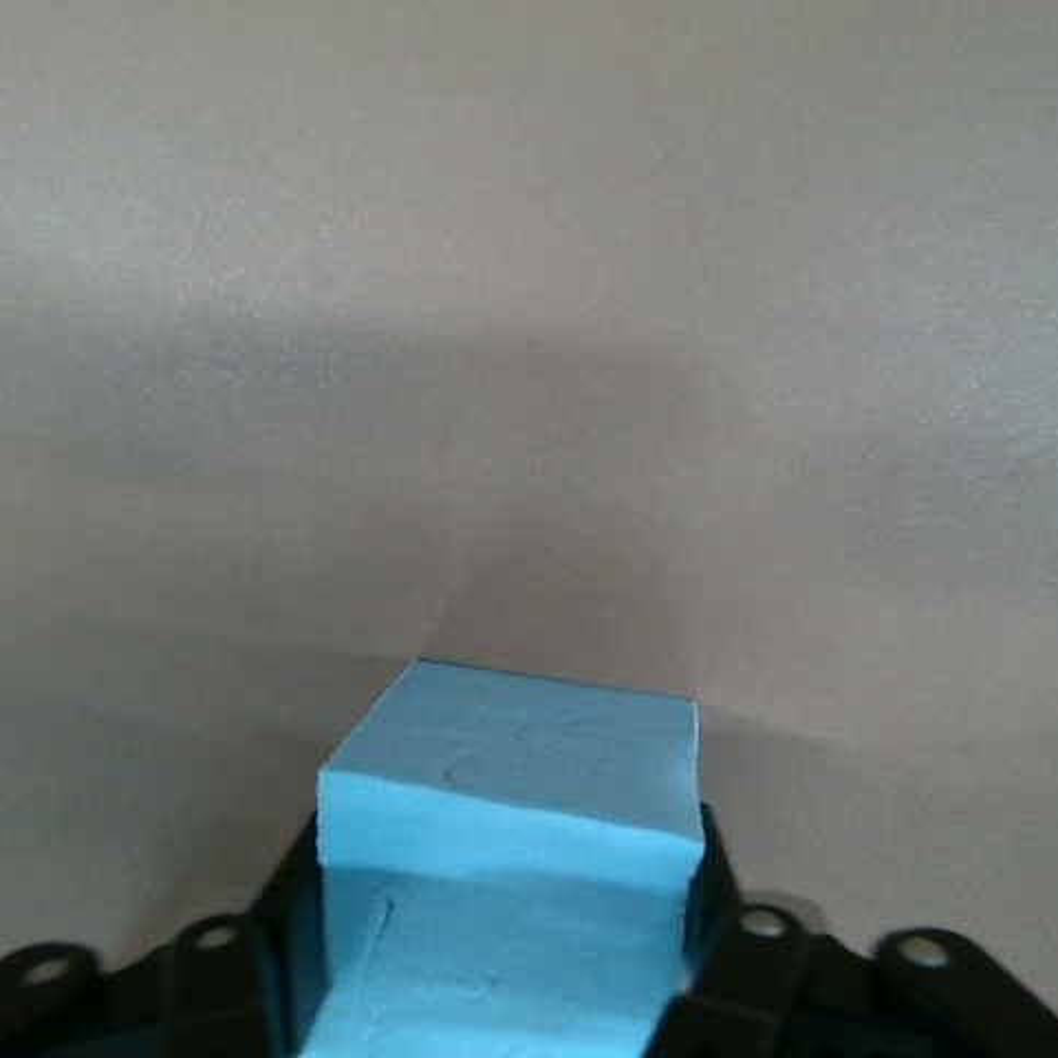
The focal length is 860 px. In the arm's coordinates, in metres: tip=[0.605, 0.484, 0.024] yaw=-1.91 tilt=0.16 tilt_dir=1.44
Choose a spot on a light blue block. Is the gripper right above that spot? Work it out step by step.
Light blue block: pixel (510, 851)
Spot straight below the gripper: (511, 843)
Error right in the image ~ 0.007 m
Error up in the image ~ 0.014 m
Image right, in the arm's axes = (cos(yaw), sin(yaw)) = (cos(-1.91), sin(-1.91)) = (-0.333, -0.943)
Image up, in the arm's axes = (-sin(yaw), cos(yaw)) = (0.943, -0.333)
Move = error right * image right + error up * image up = 0.007 * (-0.333, -0.943) + 0.014 * (0.943, -0.333) = (0.011, -0.011) m
Goal = tip + move = (0.605, 0.484) + (0.011, -0.011) = (0.616, 0.473) m
Distance to move = sqrt(0.011**2 + (-0.011)**2) = 0.016 m
Lined up (within 0.02 m)? 0.016 < 0.02, so yes
